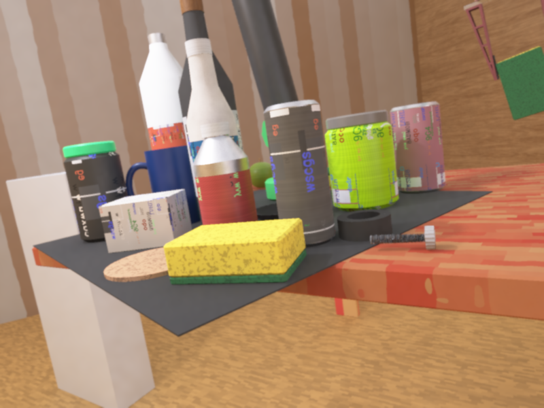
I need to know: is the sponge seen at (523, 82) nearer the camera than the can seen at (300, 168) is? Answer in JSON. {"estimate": false}
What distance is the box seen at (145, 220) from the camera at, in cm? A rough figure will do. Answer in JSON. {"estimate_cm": 47}
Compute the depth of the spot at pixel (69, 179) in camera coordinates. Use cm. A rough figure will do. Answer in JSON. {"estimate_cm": 55}
